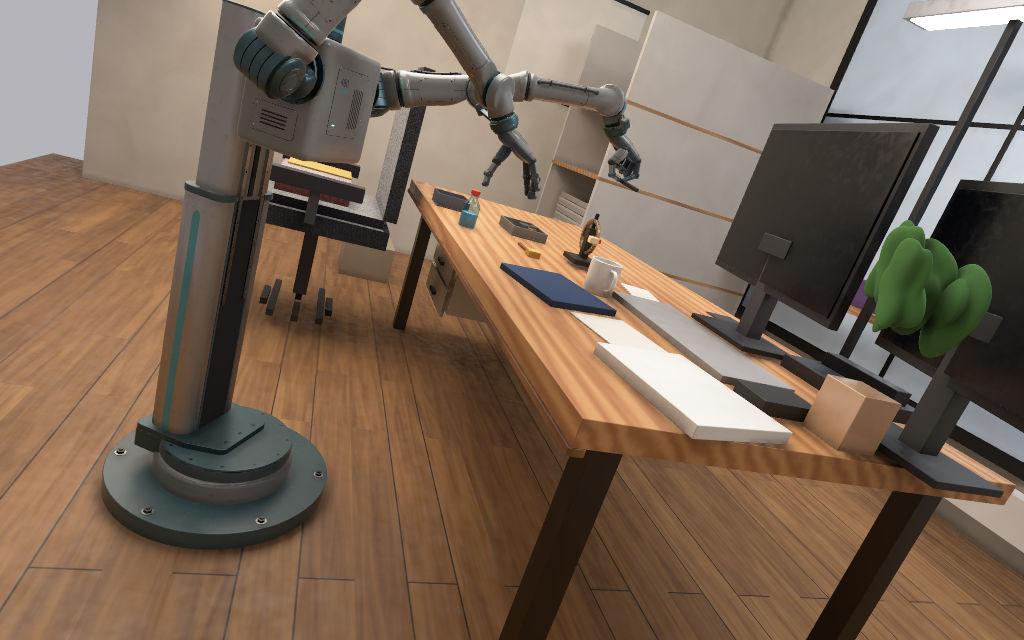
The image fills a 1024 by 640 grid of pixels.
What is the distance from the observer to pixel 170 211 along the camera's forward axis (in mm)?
3728

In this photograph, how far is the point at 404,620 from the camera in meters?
1.338

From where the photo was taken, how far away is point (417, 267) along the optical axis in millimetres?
2930

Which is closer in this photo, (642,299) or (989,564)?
(642,299)

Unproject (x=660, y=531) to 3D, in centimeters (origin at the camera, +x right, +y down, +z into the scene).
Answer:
(51.0, 72.6, 200.9)

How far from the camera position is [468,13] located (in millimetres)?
4074

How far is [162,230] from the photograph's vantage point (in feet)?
10.959

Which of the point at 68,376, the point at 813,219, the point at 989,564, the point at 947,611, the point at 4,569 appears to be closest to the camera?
the point at 4,569

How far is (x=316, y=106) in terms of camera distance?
1169 mm

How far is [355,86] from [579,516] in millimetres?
1000

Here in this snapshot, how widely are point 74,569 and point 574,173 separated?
3727mm

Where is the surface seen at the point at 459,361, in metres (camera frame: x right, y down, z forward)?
(-0.258, 0.204, 2.876)

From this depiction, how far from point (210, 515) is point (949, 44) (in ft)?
13.747

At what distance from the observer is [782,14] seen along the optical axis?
15.309 feet

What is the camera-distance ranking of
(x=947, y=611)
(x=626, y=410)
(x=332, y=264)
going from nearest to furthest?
(x=626, y=410), (x=947, y=611), (x=332, y=264)

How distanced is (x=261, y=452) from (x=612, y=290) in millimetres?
1022

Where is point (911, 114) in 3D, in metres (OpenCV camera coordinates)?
(2.323, -1.195, 3.404)

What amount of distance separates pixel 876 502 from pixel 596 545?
181.0cm

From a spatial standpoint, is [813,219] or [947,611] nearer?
[813,219]

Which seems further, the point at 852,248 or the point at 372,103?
the point at 372,103

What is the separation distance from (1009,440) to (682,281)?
1.848 meters

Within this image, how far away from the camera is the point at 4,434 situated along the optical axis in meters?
1.497

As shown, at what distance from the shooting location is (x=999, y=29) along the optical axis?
3.035 meters
